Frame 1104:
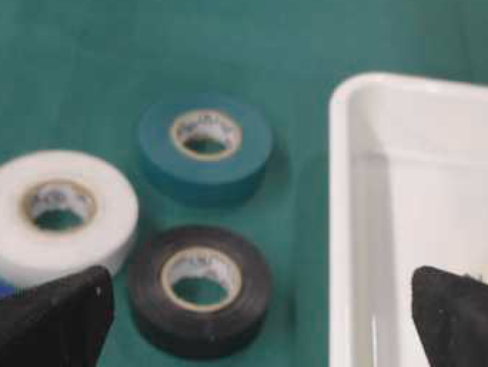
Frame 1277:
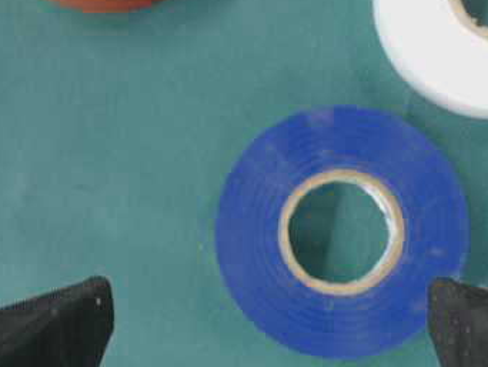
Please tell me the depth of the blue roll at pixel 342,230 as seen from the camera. 285 mm
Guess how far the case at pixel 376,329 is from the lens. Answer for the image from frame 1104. 435 mm
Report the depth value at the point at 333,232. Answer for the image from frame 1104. 416 mm
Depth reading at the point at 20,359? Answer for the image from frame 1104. 115 mm
